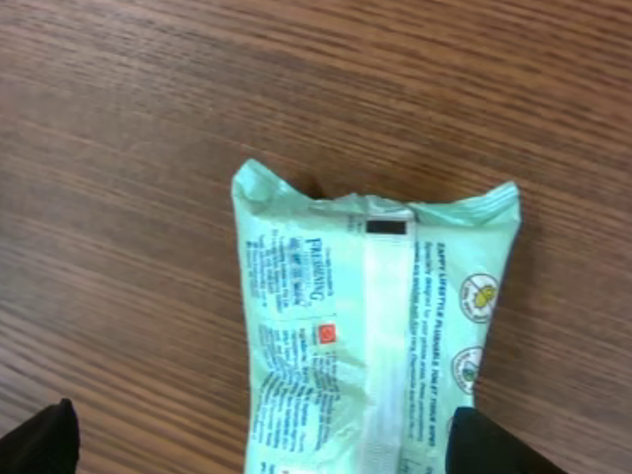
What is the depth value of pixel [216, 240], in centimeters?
19.1 cm from the camera.

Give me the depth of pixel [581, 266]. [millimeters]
I'd say 179 mm.

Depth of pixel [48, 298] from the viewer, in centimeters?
20.4 cm.

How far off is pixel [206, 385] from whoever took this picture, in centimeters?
Estimated at 20.3 cm.

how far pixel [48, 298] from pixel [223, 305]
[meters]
0.070 m

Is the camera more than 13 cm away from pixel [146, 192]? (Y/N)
Y.

